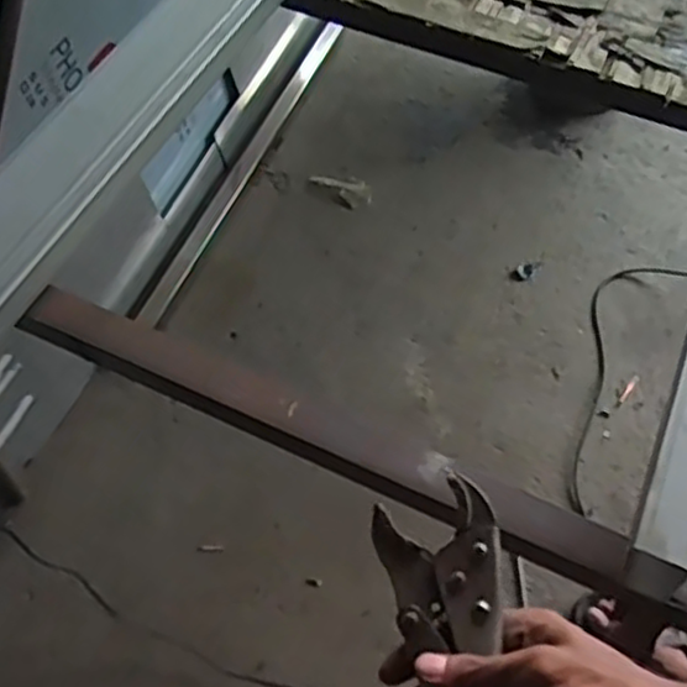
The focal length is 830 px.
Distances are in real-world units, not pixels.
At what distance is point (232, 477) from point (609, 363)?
75.1 centimetres

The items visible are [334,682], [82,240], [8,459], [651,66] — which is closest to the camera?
[651,66]

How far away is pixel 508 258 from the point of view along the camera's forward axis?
1.721 m

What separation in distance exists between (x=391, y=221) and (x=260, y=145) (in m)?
0.388

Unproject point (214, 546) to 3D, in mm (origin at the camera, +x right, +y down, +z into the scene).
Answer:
(-220, 346, 1447)

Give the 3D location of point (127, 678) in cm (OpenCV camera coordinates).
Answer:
(-33.0, 51.3, 131.7)

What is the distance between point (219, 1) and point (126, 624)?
962mm

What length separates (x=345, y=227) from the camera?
177.0 cm

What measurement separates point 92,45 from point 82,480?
752mm

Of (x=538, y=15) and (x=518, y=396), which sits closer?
(x=538, y=15)

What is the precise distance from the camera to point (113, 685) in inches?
51.79

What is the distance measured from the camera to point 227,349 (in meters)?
1.610

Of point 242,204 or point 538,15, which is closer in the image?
point 538,15

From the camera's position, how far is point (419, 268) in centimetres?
173.1

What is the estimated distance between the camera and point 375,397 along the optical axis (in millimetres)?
1568

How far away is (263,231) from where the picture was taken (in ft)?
5.819

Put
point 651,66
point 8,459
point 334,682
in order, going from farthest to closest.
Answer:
point 8,459 > point 334,682 > point 651,66

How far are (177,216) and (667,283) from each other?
101.5 cm

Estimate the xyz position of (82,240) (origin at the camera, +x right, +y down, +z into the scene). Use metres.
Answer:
(-0.529, -0.211, 1.693)

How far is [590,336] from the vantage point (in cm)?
163.8

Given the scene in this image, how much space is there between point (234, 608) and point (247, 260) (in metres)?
0.683

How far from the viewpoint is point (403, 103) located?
1.953 m

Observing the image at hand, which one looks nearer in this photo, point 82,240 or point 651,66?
point 651,66
